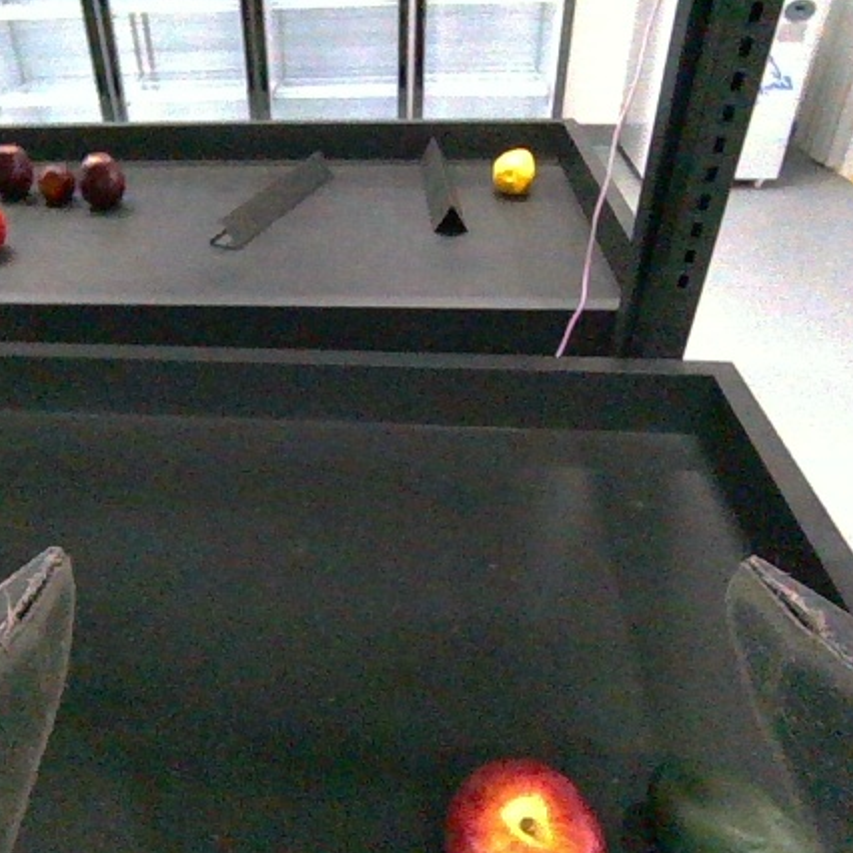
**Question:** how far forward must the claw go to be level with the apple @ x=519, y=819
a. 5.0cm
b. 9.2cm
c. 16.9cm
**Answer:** c.

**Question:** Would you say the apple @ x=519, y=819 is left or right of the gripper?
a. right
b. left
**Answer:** a.

